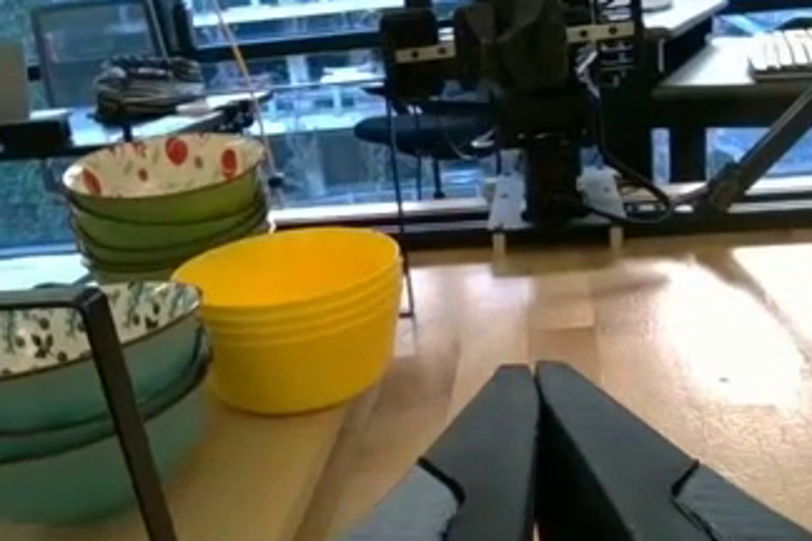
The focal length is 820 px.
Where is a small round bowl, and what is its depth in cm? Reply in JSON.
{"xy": [156, 199], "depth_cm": 46.0}
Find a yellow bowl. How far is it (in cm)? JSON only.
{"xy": [279, 274], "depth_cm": 45.4}
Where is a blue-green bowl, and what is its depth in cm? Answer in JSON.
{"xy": [61, 489], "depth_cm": 29.5}
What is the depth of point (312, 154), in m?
3.341
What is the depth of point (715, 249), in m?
0.720
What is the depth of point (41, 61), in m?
3.232
